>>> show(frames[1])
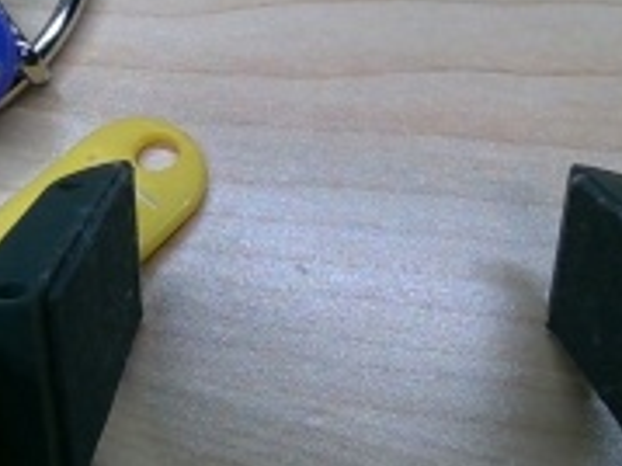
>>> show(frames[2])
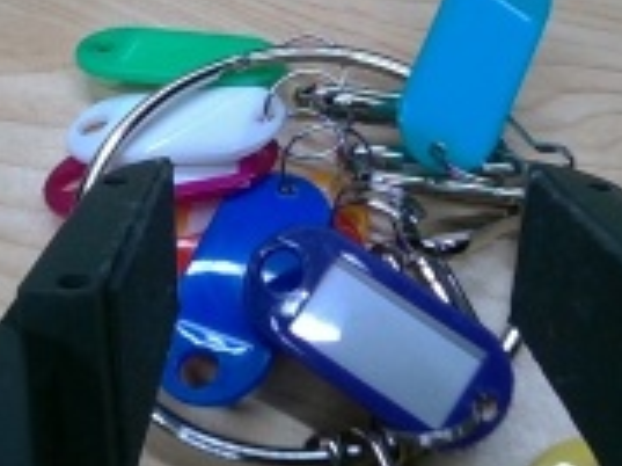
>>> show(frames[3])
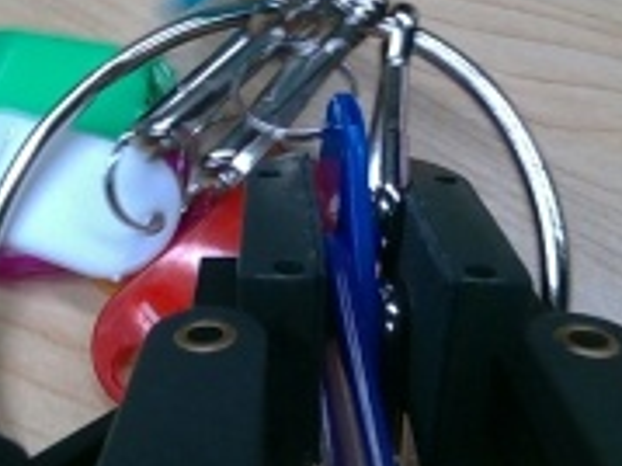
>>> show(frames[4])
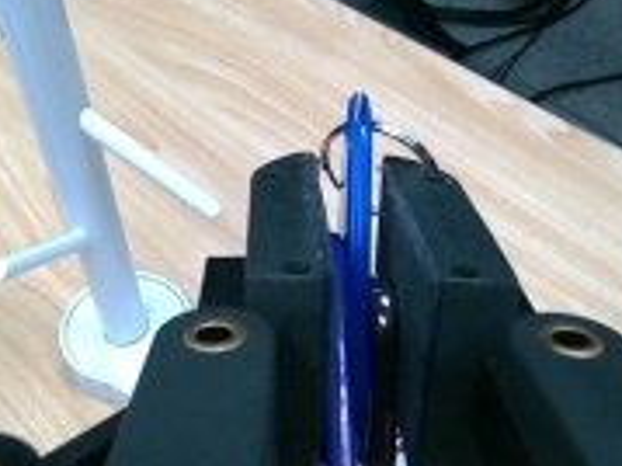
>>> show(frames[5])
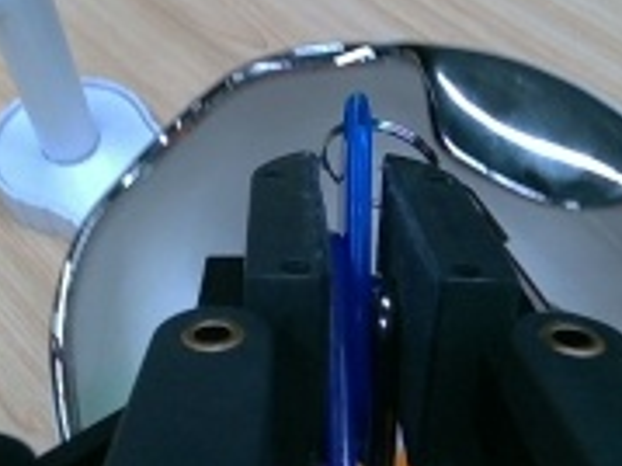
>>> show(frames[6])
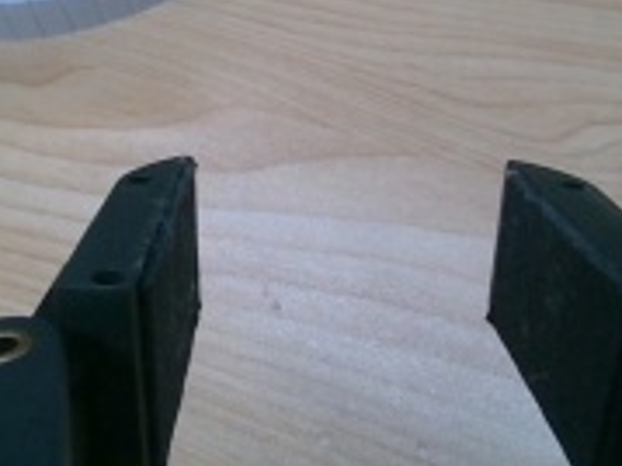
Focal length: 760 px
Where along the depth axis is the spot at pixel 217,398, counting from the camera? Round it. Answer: 17 cm
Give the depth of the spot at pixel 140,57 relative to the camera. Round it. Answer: 23 cm
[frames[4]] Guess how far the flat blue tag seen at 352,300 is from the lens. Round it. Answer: 10 cm
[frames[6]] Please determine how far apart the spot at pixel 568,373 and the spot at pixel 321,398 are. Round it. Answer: 9 cm
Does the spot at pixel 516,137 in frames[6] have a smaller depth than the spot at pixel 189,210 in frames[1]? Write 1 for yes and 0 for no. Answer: 0
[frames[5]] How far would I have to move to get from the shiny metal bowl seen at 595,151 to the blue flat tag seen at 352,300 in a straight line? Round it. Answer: 5 cm
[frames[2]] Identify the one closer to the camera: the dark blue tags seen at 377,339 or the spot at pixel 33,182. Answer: the dark blue tags seen at 377,339
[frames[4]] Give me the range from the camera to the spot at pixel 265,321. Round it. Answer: 7 cm
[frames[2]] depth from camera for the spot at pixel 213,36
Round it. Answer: 17 cm
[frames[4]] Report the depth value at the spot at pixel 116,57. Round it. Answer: 48 cm
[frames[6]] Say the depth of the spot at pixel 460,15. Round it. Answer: 23 cm
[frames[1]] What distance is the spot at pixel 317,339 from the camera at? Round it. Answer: 11 cm
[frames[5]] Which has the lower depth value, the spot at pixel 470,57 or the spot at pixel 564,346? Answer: the spot at pixel 564,346
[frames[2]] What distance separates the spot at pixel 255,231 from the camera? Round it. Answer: 14 cm
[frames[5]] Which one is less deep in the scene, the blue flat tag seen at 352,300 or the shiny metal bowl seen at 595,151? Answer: the blue flat tag
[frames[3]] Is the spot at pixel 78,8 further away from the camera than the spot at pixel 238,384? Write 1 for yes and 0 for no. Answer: 1
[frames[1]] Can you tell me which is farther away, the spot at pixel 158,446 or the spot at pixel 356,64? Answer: the spot at pixel 356,64
